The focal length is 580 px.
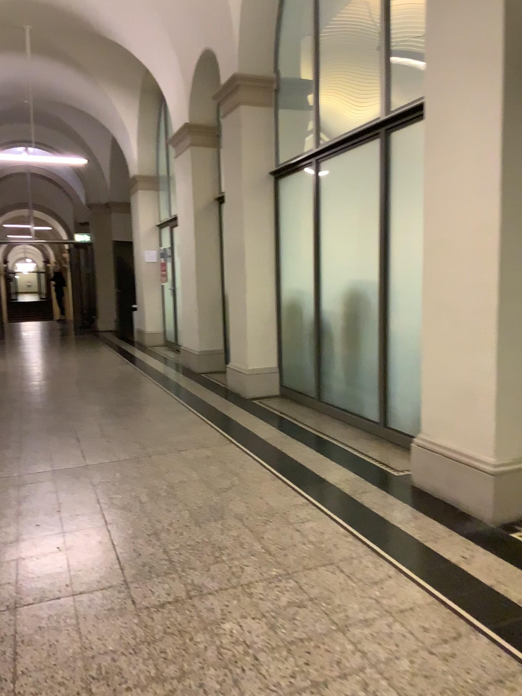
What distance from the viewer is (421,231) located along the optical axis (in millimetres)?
3186

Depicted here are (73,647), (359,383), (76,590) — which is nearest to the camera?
(73,647)

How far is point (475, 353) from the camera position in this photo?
8.97ft

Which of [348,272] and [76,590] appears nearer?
[76,590]

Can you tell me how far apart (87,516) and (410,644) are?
1.71 meters

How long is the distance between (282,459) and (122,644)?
1946 mm

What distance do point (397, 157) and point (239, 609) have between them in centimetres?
291

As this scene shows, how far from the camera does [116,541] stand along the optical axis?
2604mm

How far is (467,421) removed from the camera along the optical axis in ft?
9.31

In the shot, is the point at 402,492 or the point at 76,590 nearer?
the point at 76,590

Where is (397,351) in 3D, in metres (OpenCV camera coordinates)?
(0.93, 0.07, 3.92)

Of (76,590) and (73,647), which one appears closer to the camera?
(73,647)

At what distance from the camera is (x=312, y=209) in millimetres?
4883

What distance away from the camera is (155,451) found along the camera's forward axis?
3.92 meters

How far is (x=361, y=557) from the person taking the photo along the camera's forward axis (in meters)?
2.39

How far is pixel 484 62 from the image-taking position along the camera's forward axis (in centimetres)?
261

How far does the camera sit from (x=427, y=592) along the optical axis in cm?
211

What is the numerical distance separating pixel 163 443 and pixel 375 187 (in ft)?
7.62

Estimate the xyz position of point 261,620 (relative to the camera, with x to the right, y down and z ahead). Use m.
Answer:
(0.00, 0.96, 1.97)

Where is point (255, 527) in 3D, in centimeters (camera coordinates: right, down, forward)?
(-2, 88, 272)

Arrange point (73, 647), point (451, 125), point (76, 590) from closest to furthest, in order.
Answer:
point (73, 647)
point (76, 590)
point (451, 125)

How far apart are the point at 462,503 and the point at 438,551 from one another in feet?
1.58

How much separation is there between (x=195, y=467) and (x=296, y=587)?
1517 mm
